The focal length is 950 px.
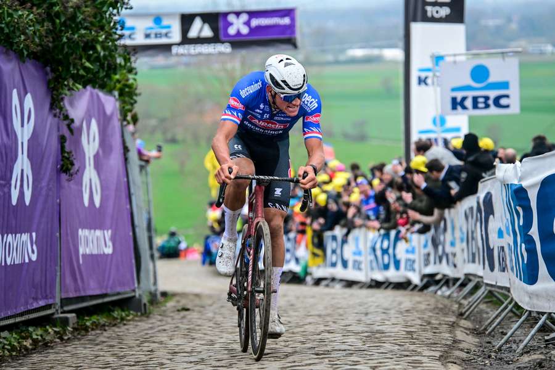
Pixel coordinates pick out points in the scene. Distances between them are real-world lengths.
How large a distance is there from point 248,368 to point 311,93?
7.61ft

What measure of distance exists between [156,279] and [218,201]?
8305mm

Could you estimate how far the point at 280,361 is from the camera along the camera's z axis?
688 cm

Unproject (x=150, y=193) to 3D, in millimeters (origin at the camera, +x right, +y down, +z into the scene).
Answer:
(-2026, 142, 15180)

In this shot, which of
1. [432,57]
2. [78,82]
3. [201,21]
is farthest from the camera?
[201,21]

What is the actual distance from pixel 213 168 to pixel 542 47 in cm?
1511

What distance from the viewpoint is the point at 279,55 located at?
7340 mm

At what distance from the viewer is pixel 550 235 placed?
6953 mm

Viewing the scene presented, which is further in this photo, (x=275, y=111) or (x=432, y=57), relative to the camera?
(x=432, y=57)

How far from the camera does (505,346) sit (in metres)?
8.16

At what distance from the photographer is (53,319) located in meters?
10.2

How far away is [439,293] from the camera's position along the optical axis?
49.9 ft

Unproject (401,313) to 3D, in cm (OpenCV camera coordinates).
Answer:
(144, 149, 1109)

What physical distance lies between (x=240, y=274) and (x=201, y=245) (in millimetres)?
69673

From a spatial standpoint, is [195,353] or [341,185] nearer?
[195,353]

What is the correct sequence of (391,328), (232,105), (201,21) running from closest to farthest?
(232,105) < (391,328) < (201,21)

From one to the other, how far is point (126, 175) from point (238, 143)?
5.86 m

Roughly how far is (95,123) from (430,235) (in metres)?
6.65

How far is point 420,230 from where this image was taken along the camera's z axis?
15.8m

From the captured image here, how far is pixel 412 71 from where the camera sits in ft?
63.3

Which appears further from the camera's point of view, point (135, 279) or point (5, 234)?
point (135, 279)

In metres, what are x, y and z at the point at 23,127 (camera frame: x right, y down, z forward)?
(-2.50, -0.57, 9.41)

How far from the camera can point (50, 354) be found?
336 inches
